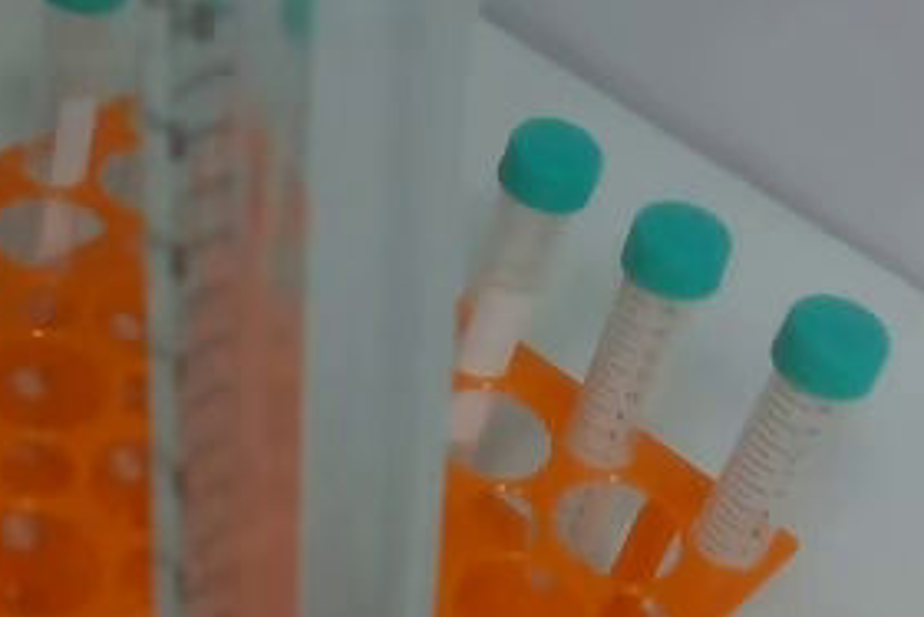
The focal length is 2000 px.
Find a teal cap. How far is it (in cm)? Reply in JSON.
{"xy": [833, 341], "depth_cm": 40.4}
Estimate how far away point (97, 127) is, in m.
0.490
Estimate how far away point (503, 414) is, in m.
0.473
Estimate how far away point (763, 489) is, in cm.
42.8
